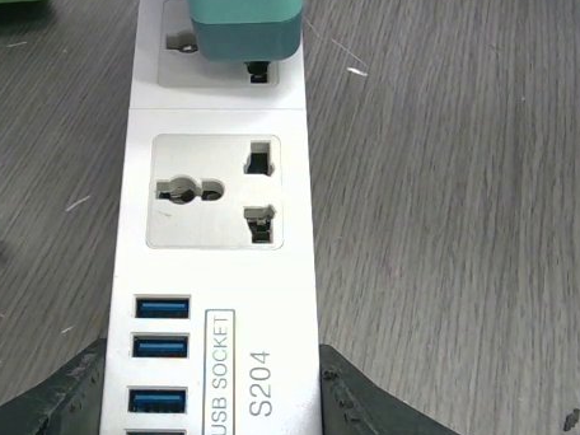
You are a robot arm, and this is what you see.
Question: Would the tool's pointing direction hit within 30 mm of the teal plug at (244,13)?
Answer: nope

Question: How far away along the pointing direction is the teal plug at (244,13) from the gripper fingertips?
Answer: 2.0 in

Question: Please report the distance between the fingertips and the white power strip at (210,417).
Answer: 1.2 in

